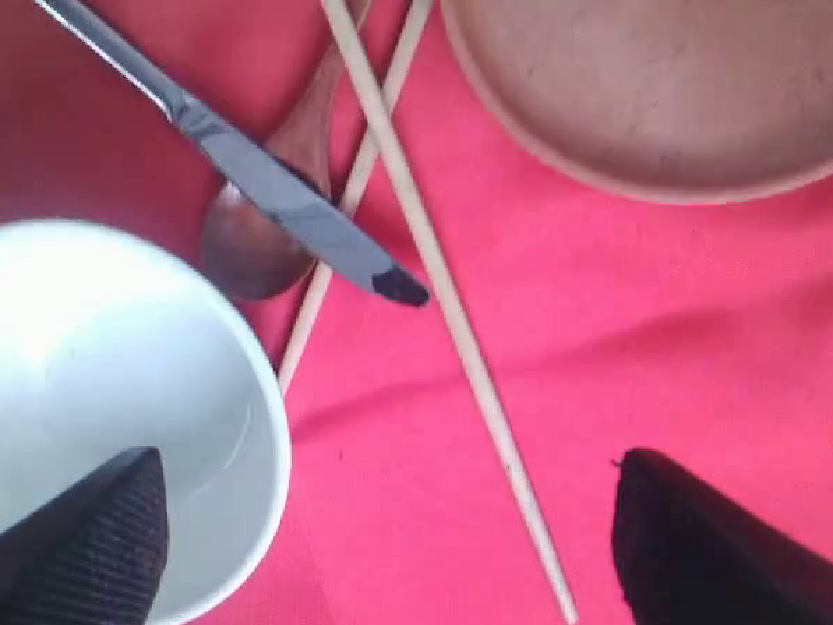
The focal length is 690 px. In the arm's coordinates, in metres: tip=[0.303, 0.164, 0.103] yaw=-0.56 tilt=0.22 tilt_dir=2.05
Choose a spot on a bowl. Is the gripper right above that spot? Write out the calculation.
Bowl: at (70, 391)
Spot straight below the gripper: (445, 321)
Offset right in the image: about -0.129 m
Offset up in the image: about -0.031 m
Image right, in the arm's axes = (cos(yaw), sin(yaw)) = (cos(-0.56), sin(-0.56)) = (0.847, -0.531)
Image up, in the arm's axes = (-sin(yaw), cos(yaw)) = (0.531, 0.847)
Move = offset right * image right + offset up * image up = -0.129 * (0.847, -0.531) + (-0.031) * (0.531, 0.847) = (-0.126, 0.042) m
New position = tip + move = (0.303, 0.164) + (-0.126, 0.042) = (0.177, 0.206) m
Distance to move = sqrt((-0.126)^2 + 0.042^2) = 0.133 m
Lined up (within 0.02 m)? 0.133 >= 0.02, so no
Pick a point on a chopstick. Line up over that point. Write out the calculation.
Chopstick: at (449, 304)
Spot straight below the gripper: (445, 321)
Offset right in the image: about 0.001 m
Offset up in the image: about 0.006 m
Image right, in the arm's axes = (cos(yaw), sin(yaw)) = (cos(-0.56), sin(-0.56)) = (0.847, -0.531)
Image up, in the arm's axes = (-sin(yaw), cos(yaw)) = (0.531, 0.847)
Move = offset right * image right + offset up * image up = 0.001 * (0.847, -0.531) + 0.006 * (0.531, 0.847) = (0.004, 0.005) m
New position = tip + move = (0.303, 0.164) + (0.004, 0.005) = (0.307, 0.169) m
Distance to move = sqrt(0.004^2 + 0.005^2) = 0.006 m
Lined up already (within 0.02 m)? 0.006 < 0.02, so yes
